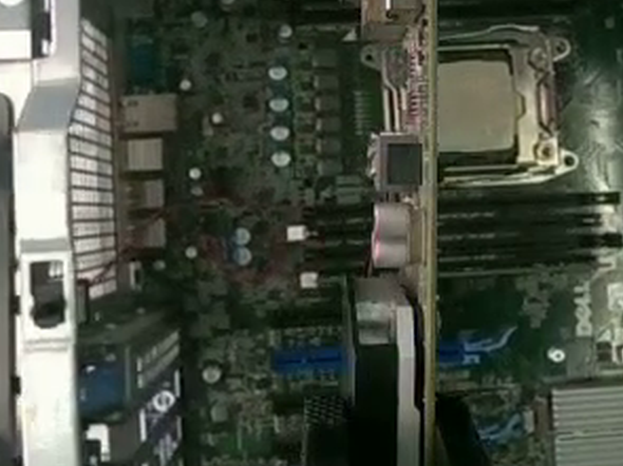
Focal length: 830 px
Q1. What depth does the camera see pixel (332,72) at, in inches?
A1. 15.7

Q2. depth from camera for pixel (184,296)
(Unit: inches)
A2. 15.8

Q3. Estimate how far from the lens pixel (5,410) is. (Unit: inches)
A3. 16.7

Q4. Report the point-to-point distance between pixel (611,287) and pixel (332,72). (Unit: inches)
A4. 6.7

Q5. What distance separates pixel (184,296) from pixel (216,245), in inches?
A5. 1.1

